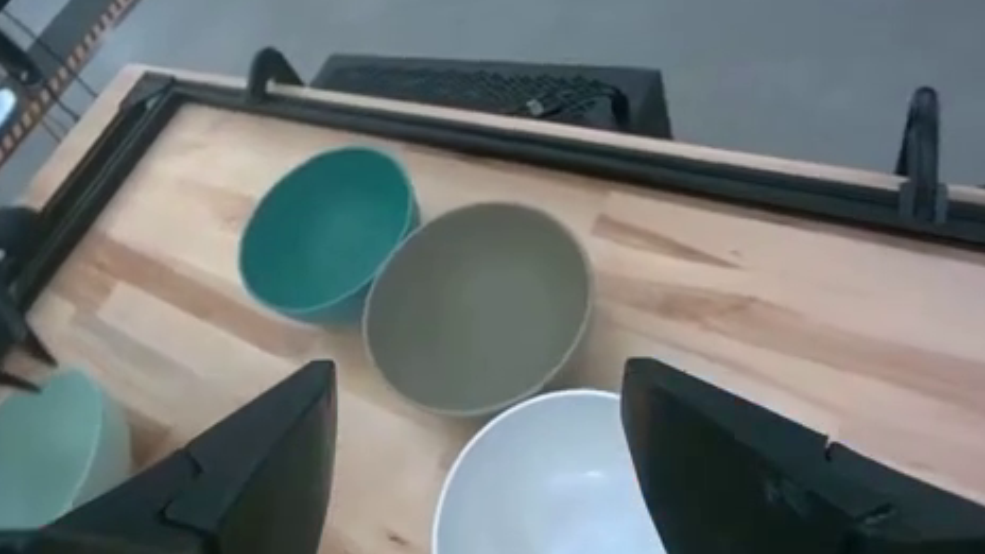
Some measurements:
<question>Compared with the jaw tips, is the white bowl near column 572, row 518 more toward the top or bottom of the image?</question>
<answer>bottom</answer>
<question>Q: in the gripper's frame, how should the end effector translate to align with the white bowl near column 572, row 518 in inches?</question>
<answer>right: 3.2, down: 8.6</answer>
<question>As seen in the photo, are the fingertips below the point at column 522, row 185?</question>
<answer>yes</answer>
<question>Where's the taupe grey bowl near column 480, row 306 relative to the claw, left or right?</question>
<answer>right</answer>
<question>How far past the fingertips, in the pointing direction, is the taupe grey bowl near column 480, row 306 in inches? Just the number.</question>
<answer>13.5</answer>
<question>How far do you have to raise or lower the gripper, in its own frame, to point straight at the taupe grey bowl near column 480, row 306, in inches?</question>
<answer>down: 5.5</answer>
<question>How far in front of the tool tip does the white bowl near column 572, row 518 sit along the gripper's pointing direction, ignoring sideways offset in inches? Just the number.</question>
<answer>8.7</answer>
